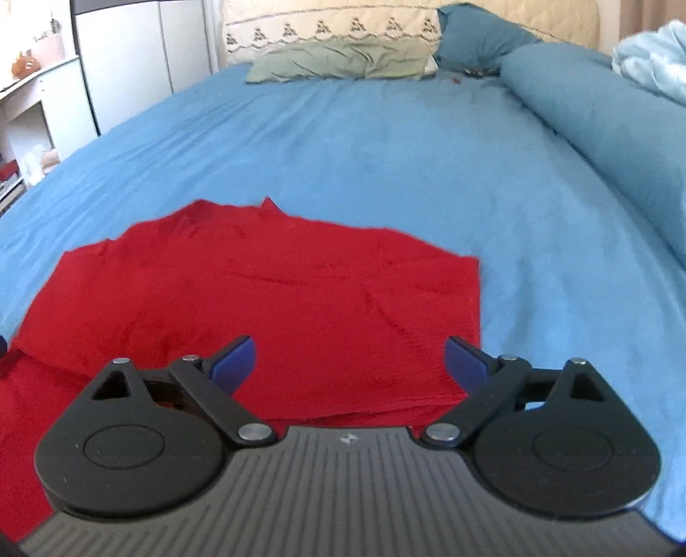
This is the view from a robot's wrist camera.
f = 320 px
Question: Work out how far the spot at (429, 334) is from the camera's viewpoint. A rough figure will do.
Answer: 214 mm

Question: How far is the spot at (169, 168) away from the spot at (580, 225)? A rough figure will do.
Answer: 626 mm

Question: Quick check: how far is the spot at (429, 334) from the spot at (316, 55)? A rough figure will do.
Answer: 1072 mm

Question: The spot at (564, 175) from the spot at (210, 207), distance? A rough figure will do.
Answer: 494 mm

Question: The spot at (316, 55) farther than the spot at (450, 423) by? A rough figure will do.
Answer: 848 mm

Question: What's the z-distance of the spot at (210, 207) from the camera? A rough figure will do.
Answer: 341 mm

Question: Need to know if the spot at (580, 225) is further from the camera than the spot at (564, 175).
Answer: No

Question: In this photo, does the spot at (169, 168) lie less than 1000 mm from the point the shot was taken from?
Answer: Yes

